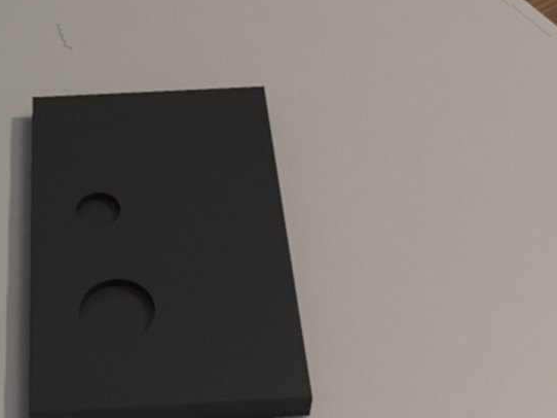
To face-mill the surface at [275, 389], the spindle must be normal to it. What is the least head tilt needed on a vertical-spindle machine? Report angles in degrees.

0

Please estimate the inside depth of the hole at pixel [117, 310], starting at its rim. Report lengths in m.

0.004

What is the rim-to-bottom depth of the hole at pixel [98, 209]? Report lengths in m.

0.003

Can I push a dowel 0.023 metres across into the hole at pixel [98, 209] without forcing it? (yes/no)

no

